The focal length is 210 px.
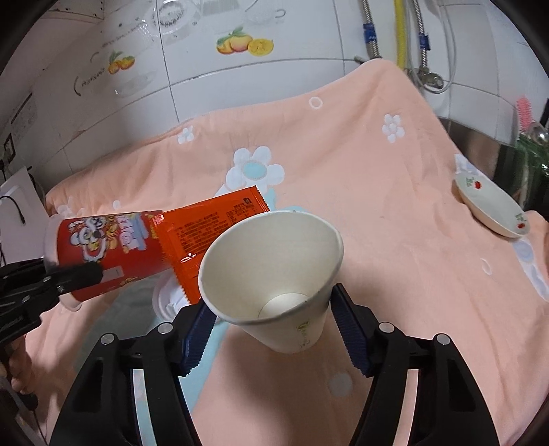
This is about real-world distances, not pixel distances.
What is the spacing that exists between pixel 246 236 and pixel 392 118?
30.7 centimetres

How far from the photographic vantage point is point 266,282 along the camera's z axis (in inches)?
5.51

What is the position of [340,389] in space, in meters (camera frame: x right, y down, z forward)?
(0.049, 0.114, 0.118)

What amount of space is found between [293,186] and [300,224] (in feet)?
0.73

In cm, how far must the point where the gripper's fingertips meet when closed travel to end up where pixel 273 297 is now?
1.9

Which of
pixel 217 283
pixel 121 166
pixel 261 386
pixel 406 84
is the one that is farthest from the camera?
pixel 121 166

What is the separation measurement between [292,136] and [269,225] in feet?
0.85

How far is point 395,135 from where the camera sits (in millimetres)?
266

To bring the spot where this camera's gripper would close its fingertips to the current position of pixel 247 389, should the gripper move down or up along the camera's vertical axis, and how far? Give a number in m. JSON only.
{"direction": "down", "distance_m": 0.082}

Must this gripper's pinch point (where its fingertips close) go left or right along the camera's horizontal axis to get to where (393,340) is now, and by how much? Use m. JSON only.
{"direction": "right", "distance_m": 0.044}

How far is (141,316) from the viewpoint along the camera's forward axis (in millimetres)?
188

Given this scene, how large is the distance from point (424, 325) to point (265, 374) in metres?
0.14

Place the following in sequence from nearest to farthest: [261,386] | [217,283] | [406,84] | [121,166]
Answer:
1. [217,283]
2. [261,386]
3. [406,84]
4. [121,166]

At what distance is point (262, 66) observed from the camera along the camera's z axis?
0.28 metres

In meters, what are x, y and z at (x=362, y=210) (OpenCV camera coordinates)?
(0.120, -0.030, 0.266)

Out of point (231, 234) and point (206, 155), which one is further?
point (206, 155)

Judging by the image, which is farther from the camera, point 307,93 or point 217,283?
point 307,93

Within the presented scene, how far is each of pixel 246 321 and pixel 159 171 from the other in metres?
0.36

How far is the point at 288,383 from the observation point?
0.13 metres

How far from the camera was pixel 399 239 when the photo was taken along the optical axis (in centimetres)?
21.7

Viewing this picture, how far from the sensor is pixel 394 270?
18.8 centimetres

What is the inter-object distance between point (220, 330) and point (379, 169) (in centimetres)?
30.0

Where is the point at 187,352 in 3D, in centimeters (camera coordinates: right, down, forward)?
(-3.2, 4.5, 6.6)

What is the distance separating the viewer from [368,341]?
66mm

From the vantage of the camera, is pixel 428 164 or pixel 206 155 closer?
pixel 428 164

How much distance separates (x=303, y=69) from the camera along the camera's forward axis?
294mm

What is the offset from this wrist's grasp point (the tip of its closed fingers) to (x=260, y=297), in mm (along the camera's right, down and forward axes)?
(-10, 8, 12)
